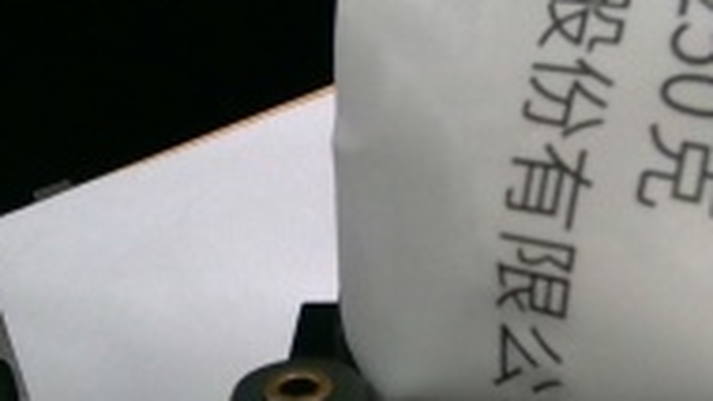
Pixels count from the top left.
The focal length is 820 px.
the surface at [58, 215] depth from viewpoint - 401 mm
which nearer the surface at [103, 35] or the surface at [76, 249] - The surface at [76, 249]
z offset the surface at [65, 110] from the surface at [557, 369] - 804 mm
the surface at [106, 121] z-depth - 900 mm
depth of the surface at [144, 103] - 907 mm
